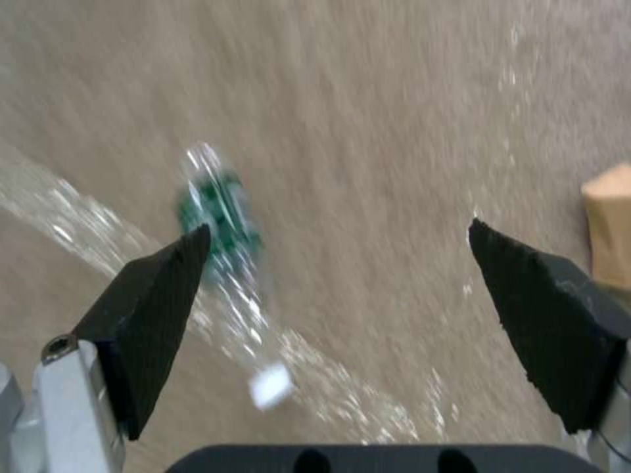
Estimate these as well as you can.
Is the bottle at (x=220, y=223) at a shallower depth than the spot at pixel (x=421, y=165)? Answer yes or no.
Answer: yes
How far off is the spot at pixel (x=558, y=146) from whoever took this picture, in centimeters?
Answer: The spot at pixel (x=558, y=146) sits about 38.6 centimeters away.
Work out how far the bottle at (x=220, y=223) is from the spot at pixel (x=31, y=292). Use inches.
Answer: The distance is about 6.3 inches.
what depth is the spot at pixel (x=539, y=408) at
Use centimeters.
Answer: 30.7 centimeters.
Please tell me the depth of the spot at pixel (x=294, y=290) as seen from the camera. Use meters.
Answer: Roughly 0.294 meters.
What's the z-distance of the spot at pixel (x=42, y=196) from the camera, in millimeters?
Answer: About 276 millimeters from the camera.
